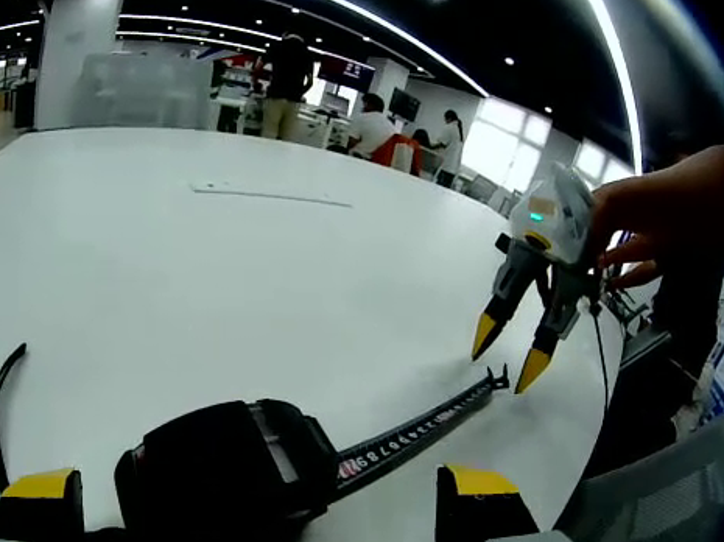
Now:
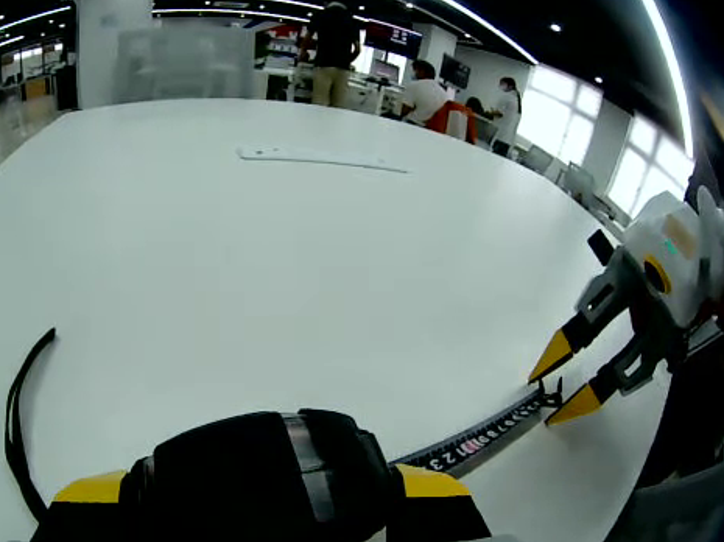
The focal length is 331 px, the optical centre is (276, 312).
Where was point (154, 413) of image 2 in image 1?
[124, 419]
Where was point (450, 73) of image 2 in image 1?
[400, 107]
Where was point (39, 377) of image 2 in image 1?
[13, 389]
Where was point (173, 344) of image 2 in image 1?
[138, 359]
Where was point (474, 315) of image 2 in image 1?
[409, 332]
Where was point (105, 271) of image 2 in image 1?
[71, 292]
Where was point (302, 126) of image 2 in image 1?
[251, 160]
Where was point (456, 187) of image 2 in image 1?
[396, 218]
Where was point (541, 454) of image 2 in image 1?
[479, 449]
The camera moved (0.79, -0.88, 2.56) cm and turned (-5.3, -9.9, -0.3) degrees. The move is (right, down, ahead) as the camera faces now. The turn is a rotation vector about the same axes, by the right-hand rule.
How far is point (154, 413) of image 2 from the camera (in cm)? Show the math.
Match in image 1: (124, 419)
Lens distortion: too large to triangulate
Depth ≈ 16.4 cm
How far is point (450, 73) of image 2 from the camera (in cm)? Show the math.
Match in image 1: (400, 107)
Lens distortion: too large to triangulate
Depth ≈ 344.6 cm
